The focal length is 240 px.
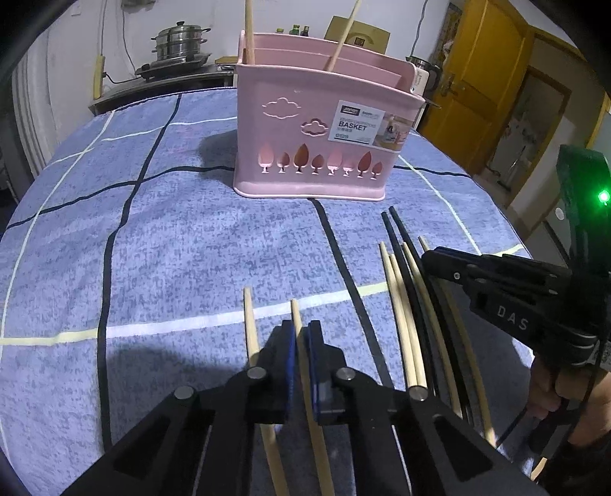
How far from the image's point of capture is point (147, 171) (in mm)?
189

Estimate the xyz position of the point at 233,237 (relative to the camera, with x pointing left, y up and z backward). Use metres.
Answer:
(0.048, 0.020, -0.158)

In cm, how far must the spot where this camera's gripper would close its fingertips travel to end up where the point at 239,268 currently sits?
5.4

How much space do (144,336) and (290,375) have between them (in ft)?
0.291

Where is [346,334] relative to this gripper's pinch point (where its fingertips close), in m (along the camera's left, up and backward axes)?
(-0.026, -0.005, -0.001)

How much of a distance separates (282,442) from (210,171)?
0.728 feet

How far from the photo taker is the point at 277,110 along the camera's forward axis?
0.442 ft

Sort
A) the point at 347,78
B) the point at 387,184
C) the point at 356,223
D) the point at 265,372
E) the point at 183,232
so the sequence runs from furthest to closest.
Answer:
the point at 387,184 > the point at 356,223 > the point at 183,232 > the point at 347,78 > the point at 265,372

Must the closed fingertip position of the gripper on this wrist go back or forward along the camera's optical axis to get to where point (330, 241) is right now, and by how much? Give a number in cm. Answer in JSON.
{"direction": "forward", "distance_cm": 4.0}

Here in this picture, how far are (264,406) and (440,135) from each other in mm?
1728

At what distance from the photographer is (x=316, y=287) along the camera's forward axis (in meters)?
0.146

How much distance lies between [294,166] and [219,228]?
7.7 cm

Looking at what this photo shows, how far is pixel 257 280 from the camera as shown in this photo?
0.143m

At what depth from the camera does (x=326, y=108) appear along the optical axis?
5.40 inches

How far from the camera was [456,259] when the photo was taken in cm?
13.9

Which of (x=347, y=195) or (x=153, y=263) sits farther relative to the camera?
(x=347, y=195)

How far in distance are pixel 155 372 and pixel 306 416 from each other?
8.3cm

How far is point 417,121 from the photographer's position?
106.1 cm

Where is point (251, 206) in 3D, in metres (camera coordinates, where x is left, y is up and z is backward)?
(0.040, 0.048, -0.177)

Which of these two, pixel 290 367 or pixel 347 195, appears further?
pixel 347 195

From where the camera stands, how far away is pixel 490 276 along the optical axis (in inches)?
4.34

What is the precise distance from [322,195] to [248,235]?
3.16 inches

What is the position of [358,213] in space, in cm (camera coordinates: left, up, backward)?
(-4.7, 4.6, -19.5)

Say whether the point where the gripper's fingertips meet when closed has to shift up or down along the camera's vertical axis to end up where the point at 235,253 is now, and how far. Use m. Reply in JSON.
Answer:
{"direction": "up", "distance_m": 0.044}

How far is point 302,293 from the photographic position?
0.467 ft

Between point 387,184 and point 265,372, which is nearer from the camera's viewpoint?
point 265,372

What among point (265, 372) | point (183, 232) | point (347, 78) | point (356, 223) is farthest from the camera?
point (356, 223)
